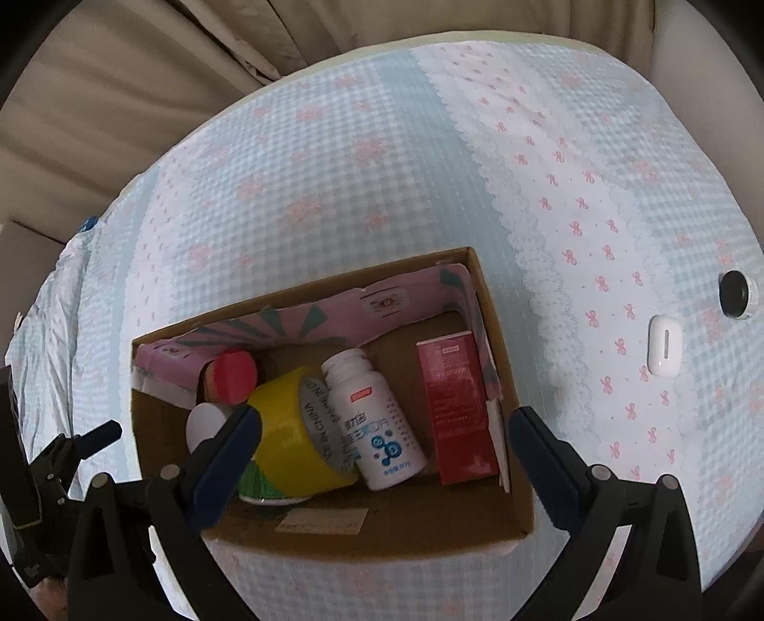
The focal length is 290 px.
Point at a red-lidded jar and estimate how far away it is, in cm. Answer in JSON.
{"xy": [234, 375], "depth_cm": 23.1}
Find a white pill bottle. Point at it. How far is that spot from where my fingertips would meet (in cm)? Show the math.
Where the fingertips would meet: pixel (385, 403), depth ≈ 12.9 cm
White pill bottle: pixel (373, 421), depth ≈ 19.3 cm
Forward = object depth - fingertip depth = 19.3 - 12.9 = 6.4 cm
Right of the fingertips ≈ -0.8 cm
Down from the fingertips ≈ 3.1 cm
Total distance = √(forward² + right² + down²) = √(6.4² + (-0.8)² + 3.1²) = 7.2 cm
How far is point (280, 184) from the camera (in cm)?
32.3
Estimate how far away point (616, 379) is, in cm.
18.9
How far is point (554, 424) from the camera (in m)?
0.197
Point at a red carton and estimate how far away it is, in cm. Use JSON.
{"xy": [456, 406], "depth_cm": 18.4}
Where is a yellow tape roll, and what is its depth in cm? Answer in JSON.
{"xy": [291, 440], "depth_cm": 16.0}
